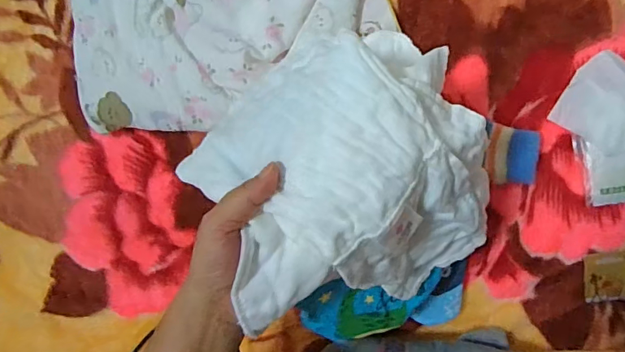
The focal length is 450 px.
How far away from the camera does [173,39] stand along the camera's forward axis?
18.15 inches

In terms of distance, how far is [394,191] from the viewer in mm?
286

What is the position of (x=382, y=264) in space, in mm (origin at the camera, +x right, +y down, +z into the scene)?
(51, 64, 327)

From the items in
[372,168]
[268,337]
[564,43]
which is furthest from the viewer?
[268,337]

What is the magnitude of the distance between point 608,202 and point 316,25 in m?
0.329

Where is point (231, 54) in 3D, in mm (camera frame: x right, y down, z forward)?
(-77, -116, 441)

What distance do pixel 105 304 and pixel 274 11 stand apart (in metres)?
0.403

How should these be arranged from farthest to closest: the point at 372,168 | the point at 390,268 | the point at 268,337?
1. the point at 268,337
2. the point at 390,268
3. the point at 372,168

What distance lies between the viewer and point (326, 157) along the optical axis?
28.8 centimetres

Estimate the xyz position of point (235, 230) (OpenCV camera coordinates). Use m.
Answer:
(-0.049, 0.035, 0.292)

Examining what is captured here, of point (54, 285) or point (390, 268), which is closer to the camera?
point (390, 268)

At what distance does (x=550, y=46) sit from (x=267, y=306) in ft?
1.170

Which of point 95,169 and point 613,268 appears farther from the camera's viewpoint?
point 95,169

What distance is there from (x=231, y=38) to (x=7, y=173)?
1.074 ft

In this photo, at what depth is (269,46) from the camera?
44.3 cm

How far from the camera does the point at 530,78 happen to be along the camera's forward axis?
437mm

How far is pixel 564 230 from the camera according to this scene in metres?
0.441

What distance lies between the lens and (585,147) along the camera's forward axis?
0.427 meters

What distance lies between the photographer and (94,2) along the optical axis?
0.486 m

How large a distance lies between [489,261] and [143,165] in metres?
0.388

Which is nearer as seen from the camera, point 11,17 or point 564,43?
point 564,43

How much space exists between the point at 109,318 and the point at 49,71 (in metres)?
0.294

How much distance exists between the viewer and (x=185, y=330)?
31.8 centimetres
